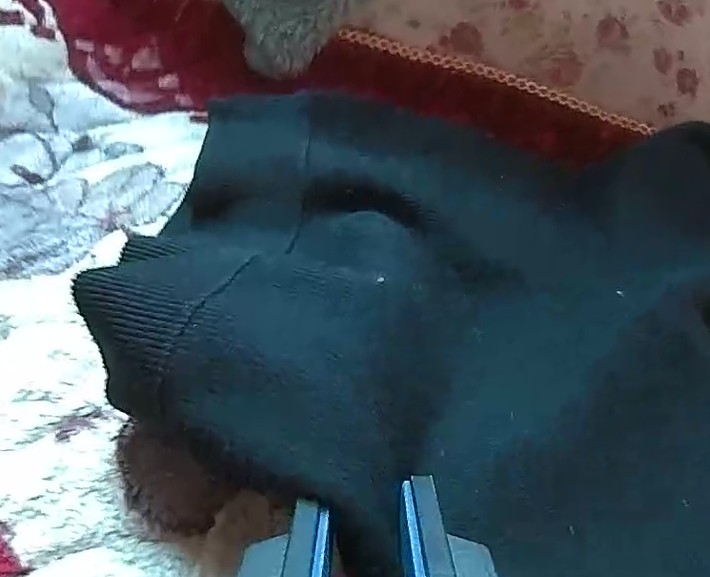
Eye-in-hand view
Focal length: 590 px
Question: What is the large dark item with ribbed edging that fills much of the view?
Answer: It is a dark knit garment.

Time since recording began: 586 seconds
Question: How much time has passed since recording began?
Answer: 586 seconds

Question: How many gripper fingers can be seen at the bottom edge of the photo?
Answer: Two

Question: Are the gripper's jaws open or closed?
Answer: The gripper's jaws are open, with a gap between them.

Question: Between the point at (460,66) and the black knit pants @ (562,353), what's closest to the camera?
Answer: The black knit pants @ (562,353) is closer.

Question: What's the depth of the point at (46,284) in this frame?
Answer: About 24.2 centimeters from the camera.

